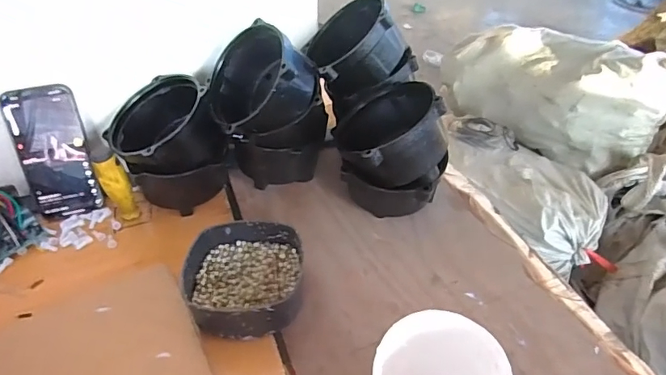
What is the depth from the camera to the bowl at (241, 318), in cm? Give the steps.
Edge pixels: (180, 284), (301, 284)
True size parallel to the image plane ≈ 12.6 cm
Size in the image = 301 - 180 = 121 px
Focal length ≈ 480 px
Distance from the camera = focal length · true size / size in the image = 480 · 12.6 / 121 = 50.0 cm
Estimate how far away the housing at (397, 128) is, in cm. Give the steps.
Edge pixels: (341, 158), (437, 96)
True size parallel to the image plane ≈ 13.6 cm
Size in the image = √((437 - 341)² + (158 - 96)²) = 114 px
Distance from the camera = focal length · true size / size in the image = 480 · 13.6 / 114 = 57.3 cm
